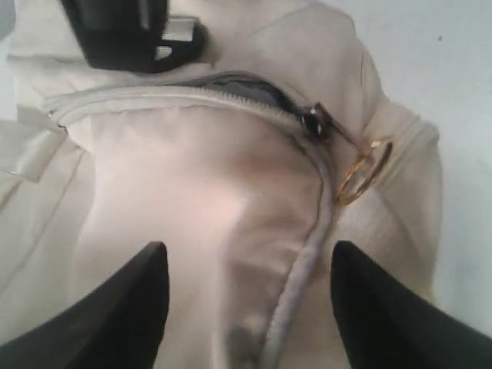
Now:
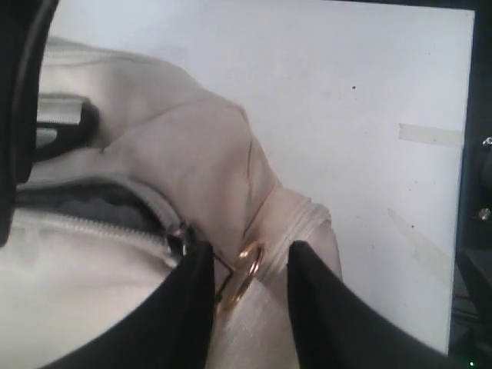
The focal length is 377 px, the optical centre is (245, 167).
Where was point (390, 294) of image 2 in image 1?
[476, 243]
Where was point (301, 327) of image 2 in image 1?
on the gripper
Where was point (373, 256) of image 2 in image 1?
[457, 205]
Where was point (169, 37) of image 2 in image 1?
out of view
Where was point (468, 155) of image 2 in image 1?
out of view
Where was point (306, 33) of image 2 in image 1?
out of view
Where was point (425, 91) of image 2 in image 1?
out of view
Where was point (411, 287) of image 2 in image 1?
out of view
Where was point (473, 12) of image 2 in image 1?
out of view
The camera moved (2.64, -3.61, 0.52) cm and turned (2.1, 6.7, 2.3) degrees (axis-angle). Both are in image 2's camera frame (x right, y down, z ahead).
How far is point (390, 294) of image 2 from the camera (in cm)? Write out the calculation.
Match in image 1: (476, 243)
Lens distortion: small
With the camera's turn undone = (476, 243) rotated by (-2.1, -6.7, -2.3) degrees = (423, 244)
Parallax in y = 244 − 294 = -50 px
Pixels from centre = 244 − 167 = 77 px
Depth = (focal length × move down − pixels from centre × move ahead) / parallax = (377 × (-3.61) − 77 × 0.52) / (-50) = (-1360.97 − 40.04) / (-50) = -1401.01 / (-50) = 28.0 cm
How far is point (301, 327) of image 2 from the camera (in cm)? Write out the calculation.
Match in image 1: it moves with the camera, so can't triangulate
Estimated depth ≈ 9.6 cm
